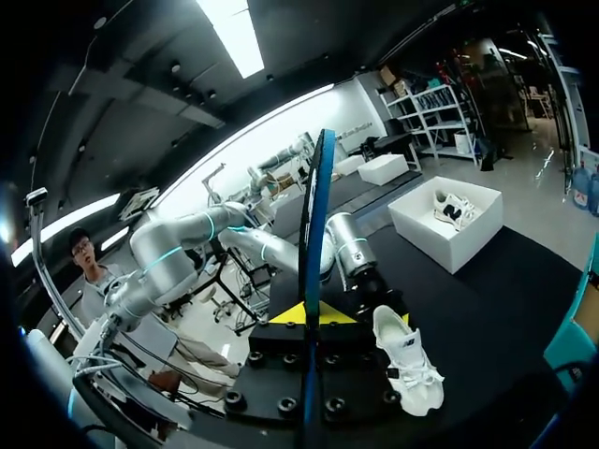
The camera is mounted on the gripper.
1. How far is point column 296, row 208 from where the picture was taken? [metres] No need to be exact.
2.1 m
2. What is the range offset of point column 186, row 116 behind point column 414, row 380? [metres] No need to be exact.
2.2 m
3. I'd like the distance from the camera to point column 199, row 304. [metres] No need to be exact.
3.2 m
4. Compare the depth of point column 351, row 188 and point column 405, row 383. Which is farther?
Point column 351, row 188
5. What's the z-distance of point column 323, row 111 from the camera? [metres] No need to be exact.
4.1 m
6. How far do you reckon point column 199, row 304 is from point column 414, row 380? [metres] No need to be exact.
4.0 m
